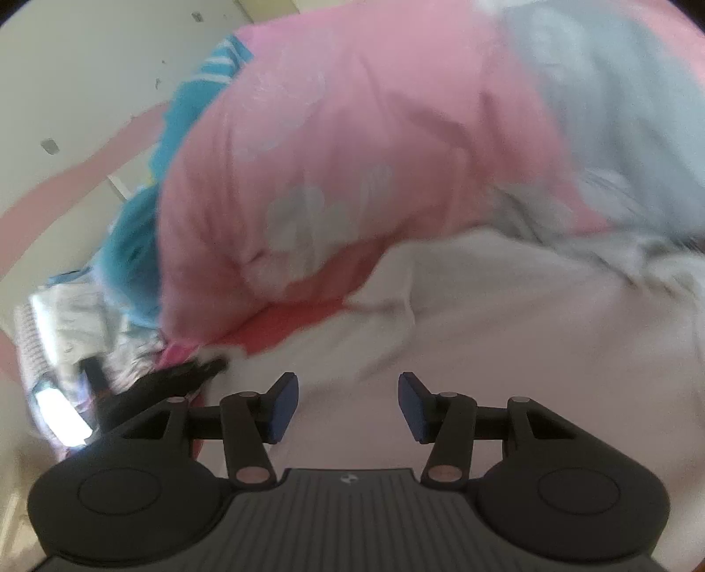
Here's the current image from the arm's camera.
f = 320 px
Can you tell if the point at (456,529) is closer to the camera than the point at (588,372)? Yep
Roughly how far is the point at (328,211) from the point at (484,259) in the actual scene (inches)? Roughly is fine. ~6 inches
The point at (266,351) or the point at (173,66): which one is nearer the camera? The point at (266,351) is closest.
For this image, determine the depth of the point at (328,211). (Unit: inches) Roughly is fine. Approximately 11 inches.
